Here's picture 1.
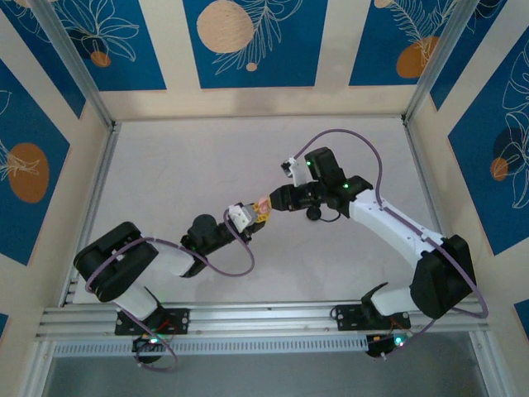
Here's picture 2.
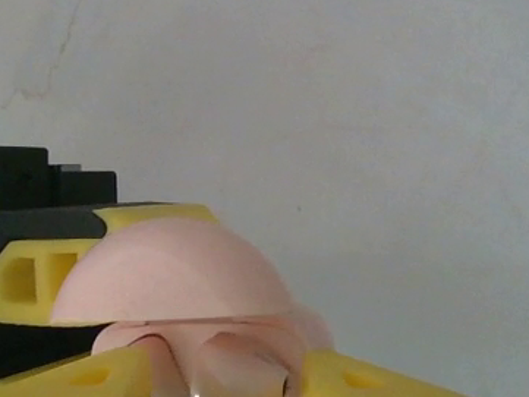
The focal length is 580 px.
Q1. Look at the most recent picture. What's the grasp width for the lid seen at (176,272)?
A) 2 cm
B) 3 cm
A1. A) 2 cm

